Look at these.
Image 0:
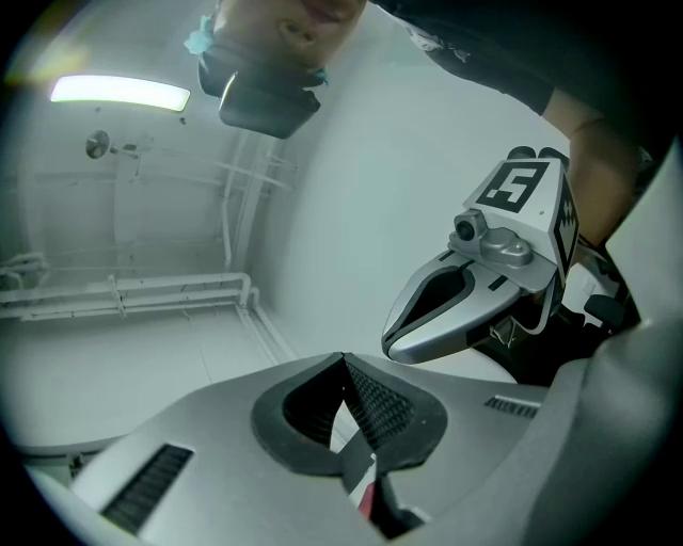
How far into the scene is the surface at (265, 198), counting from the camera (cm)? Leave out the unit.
199
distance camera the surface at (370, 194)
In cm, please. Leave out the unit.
115
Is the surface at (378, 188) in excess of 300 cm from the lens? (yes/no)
no
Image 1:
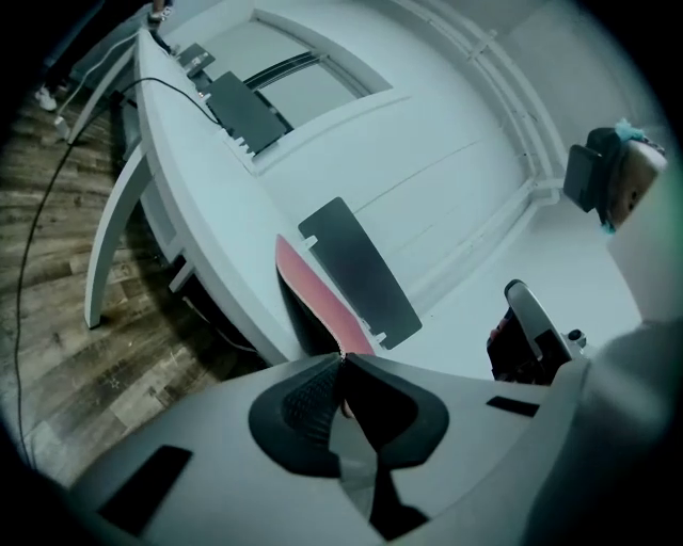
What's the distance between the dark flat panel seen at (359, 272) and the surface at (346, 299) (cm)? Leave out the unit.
14
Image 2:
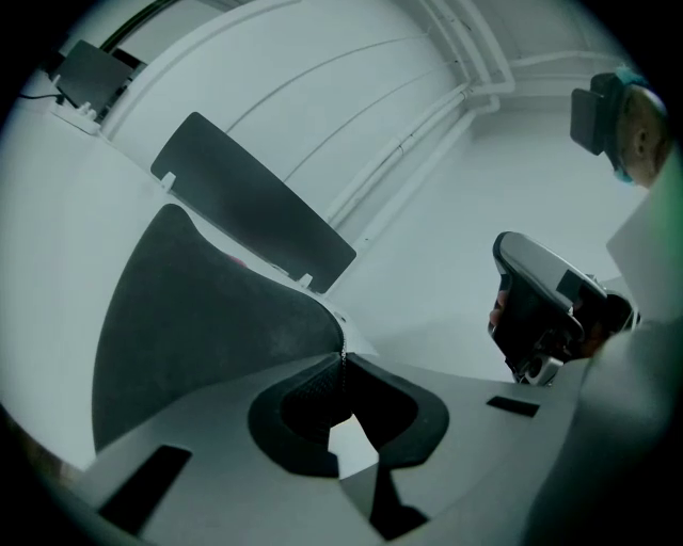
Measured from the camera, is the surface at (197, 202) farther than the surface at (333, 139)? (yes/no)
no
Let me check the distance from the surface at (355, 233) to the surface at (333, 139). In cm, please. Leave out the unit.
44
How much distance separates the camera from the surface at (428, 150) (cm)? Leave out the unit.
77
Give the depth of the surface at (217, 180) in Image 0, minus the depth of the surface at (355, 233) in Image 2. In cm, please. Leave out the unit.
72
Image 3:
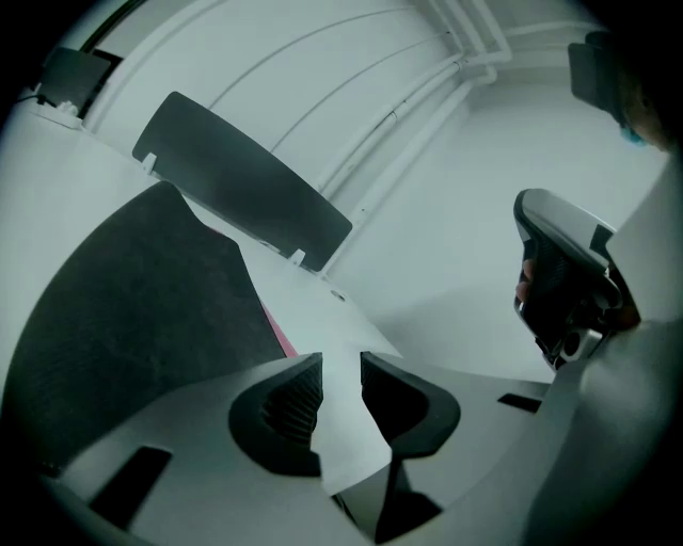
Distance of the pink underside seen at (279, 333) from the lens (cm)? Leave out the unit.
21
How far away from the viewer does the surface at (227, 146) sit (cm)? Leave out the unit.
34
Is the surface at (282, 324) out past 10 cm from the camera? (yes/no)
yes
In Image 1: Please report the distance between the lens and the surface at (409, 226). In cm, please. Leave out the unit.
85
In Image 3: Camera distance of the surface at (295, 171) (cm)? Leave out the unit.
56
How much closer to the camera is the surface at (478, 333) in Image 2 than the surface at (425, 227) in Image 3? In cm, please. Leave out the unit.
22
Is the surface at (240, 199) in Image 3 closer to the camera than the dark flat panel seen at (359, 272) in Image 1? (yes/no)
yes
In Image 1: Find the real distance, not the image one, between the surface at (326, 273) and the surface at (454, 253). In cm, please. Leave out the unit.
74
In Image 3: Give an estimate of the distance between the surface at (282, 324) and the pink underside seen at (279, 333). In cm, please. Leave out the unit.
3
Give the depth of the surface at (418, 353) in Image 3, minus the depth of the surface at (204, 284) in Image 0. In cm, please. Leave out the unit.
-108
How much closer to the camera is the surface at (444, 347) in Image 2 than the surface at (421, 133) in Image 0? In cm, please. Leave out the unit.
38
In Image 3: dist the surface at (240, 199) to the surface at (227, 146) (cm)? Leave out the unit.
17
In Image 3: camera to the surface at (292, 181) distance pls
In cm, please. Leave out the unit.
47
